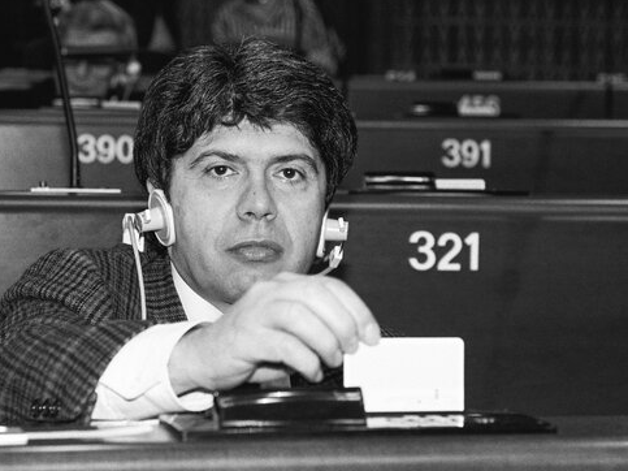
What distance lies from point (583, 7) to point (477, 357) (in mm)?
12961

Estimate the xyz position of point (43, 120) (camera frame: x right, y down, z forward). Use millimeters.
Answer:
(-583, -248, 5283)

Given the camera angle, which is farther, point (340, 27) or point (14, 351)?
point (340, 27)

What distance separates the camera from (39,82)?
7.63 meters

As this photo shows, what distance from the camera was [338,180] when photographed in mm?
2925

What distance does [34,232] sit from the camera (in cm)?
356

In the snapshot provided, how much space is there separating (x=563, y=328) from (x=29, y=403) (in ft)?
5.42

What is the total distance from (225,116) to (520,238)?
1128mm

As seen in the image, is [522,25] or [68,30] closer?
[68,30]

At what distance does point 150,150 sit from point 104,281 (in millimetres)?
170

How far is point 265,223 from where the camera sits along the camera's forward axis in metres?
2.68

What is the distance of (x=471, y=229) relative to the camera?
377 centimetres

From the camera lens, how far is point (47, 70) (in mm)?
8351

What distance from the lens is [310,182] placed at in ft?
9.03

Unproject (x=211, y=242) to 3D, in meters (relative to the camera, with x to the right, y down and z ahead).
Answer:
(-0.11, 0.01, 2.70)

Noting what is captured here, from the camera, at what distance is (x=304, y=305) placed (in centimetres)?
172

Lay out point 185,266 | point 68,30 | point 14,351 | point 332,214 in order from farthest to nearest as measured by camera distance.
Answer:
1. point 68,30
2. point 332,214
3. point 185,266
4. point 14,351

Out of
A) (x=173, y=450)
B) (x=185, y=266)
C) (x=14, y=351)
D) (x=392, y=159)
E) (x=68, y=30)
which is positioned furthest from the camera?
(x=68, y=30)

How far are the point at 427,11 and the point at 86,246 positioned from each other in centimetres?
1277

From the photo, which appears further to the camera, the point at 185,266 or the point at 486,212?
the point at 486,212

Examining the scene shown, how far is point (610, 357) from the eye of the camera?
3.74 metres

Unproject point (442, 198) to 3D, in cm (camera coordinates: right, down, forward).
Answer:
(20, -6, 389)

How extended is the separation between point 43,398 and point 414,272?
163cm
